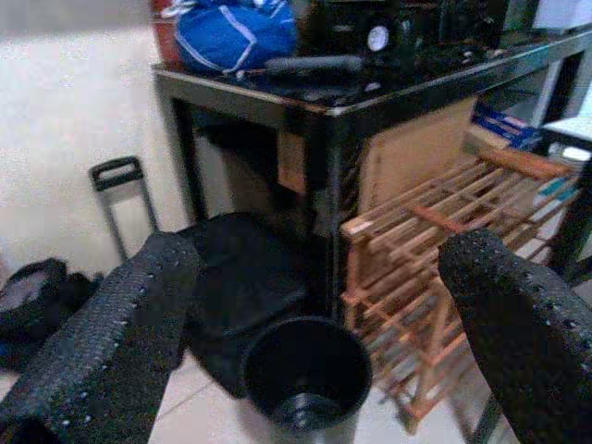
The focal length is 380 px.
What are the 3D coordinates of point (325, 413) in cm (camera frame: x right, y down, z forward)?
(6.5, 43.5, 82.1)

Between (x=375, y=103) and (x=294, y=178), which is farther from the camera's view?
(x=294, y=178)

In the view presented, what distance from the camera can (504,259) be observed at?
0.081 m

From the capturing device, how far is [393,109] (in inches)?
26.31

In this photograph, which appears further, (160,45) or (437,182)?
(160,45)

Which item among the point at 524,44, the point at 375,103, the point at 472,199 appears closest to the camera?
the point at 375,103

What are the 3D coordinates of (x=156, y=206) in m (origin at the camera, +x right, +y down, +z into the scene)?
(-0.459, -0.034, 1.230)

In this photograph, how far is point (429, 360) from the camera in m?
0.661

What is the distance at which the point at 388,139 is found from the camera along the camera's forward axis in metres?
0.726

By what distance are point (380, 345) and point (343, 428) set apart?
0.292 meters

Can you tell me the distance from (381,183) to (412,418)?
0.494m

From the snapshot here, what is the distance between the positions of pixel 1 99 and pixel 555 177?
4.215 ft

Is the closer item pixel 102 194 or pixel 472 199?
pixel 472 199

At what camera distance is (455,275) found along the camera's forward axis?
96 millimetres

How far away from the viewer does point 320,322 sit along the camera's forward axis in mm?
810

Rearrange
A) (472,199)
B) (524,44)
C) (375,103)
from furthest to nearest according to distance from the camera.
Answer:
(524,44) → (472,199) → (375,103)

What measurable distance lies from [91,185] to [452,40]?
3.470 feet

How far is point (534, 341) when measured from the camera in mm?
69

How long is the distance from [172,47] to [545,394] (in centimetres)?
113.3

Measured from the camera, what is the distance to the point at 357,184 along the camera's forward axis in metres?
0.710

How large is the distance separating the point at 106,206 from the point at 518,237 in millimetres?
1035

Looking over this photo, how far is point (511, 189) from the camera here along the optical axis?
0.864 meters

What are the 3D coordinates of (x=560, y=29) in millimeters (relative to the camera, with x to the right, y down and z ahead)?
(770, -547, 1085)
